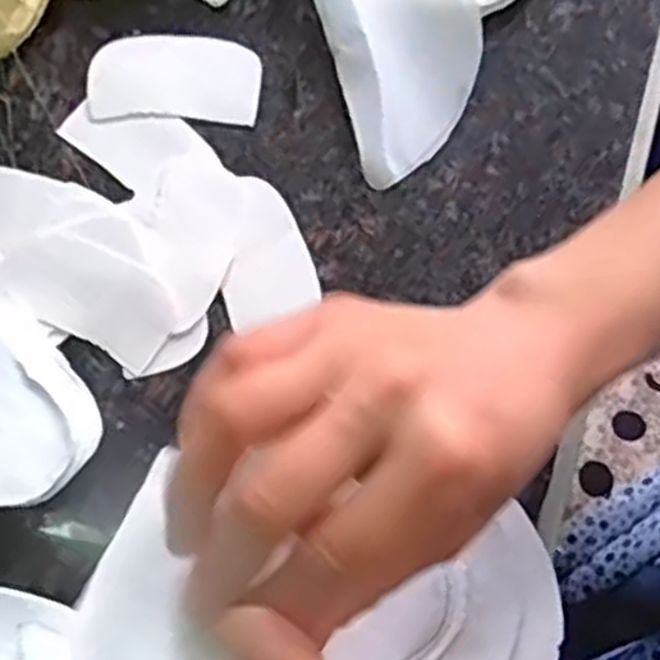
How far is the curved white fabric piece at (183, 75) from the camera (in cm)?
45.2
